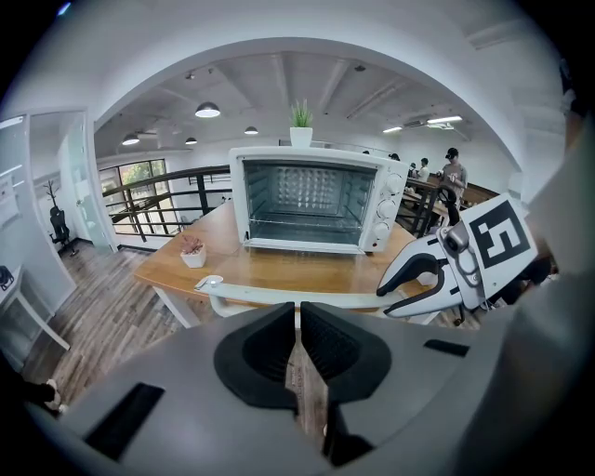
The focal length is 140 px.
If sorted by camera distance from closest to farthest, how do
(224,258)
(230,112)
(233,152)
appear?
(233,152)
(224,258)
(230,112)

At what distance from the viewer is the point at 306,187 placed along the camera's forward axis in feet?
1.780

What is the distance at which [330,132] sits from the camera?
14.969 ft

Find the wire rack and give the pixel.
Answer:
(302,223)

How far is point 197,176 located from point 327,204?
130.1 centimetres

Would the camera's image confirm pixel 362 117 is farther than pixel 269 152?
Yes

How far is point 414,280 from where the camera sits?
0.300m

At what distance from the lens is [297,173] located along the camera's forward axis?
51.8 cm

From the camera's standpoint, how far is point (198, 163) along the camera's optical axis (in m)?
5.063

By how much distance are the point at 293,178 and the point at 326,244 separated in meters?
0.303

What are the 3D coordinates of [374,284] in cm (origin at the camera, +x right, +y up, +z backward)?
(18.4, -11.8, -29.7)

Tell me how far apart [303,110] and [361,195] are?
10.59 inches

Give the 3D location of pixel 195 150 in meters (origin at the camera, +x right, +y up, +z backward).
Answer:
(-4.347, 3.650, -4.746)

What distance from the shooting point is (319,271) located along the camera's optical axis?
1.091 feet

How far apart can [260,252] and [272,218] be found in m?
0.181

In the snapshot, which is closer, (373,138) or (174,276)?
(174,276)

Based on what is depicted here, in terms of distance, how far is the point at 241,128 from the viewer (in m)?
4.459

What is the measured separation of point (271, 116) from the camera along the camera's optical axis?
424.0 cm
